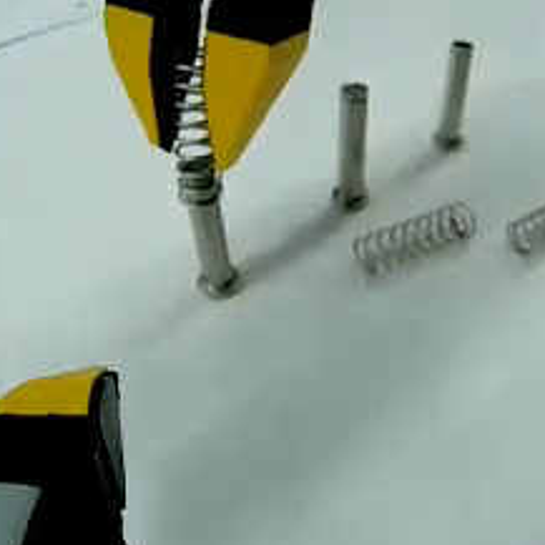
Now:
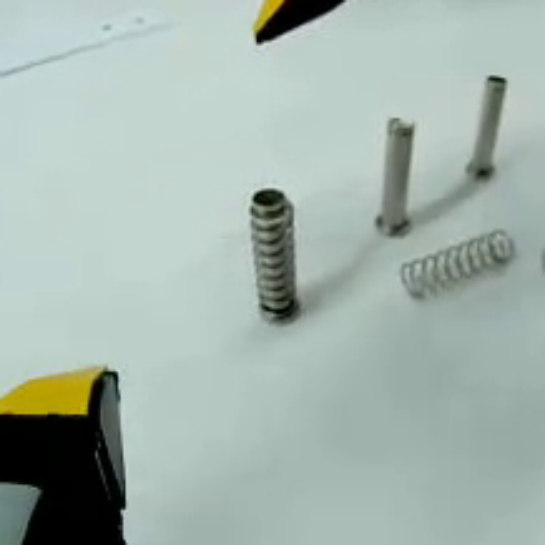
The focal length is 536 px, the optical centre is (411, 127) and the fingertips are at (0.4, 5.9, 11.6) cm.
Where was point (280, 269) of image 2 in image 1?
[218, 242]
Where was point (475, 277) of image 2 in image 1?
[434, 253]
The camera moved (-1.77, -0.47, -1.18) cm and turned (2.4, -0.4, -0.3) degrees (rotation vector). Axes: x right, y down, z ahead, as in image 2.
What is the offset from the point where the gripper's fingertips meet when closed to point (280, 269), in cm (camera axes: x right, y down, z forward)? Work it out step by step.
Same point in image 1: (218, 242)
Lens distortion: too large to triangulate
Estimated depth ≈ 19.0 cm
Right of the camera ≈ -4.9 cm
Down from the camera ≈ 5.3 cm
Offset = (right, down, depth) - fingertips = (-4.9, 5.3, 19.0) - (0.4, 5.9, 11.6) = (-5.3, -0.6, 7.4) cm
Between the fingers? no
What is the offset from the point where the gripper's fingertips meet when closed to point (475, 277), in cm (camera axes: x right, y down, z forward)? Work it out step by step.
Same point in image 1: (434, 253)
Lens distortion: small
Corrected for the turn = (434, 253) rotated by (-2.4, 0.4, 0.3) degrees = (437, 277)
Shift in x = 437 - 475 = -38 px
Pixels from centre = 437 - 411 = 26 px
Depth = (focal length * move right - pixels from centre * move ahead) / shift = (536 * (-1.77) - 26 * (-1.18)) / (-38) = (-948.72 - (-30.68)) / (-38) = -918.04 / (-38) = 24.2 cm
Right of the camera ≈ 3.0 cm
Down from the camera ≈ 7.0 cm
Offset = (right, down, depth) - fingertips = (3.0, 7.0, 24.2) - (0.4, 5.9, 11.6) = (2.6, 1.1, 12.6) cm
Between the fingers? no
